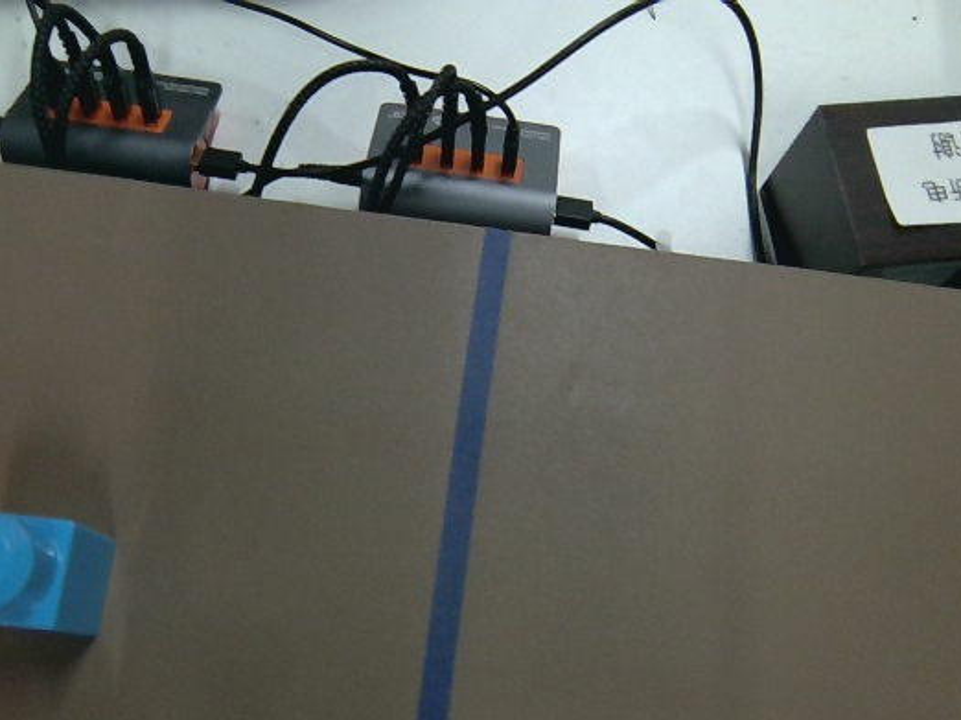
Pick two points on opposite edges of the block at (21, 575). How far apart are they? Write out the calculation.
Real size ~ 3.0 cm
Edge pixels: (16, 626), (28, 516)
Apparent size = sqrt((28 - 16)**2 + (626 - 516)**2) = 111 px
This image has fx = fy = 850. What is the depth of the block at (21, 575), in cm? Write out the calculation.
Depth = focal length * real size / apparent size = 850 * 3.0 / 111 = 23.0 cm
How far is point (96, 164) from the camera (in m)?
0.409
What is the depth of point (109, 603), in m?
0.279
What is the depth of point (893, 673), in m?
0.283
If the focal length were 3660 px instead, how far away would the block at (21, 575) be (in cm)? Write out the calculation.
Depth = focal length * real size / apparent size = 3660 * 3.0 / 111 = 98.9 cm
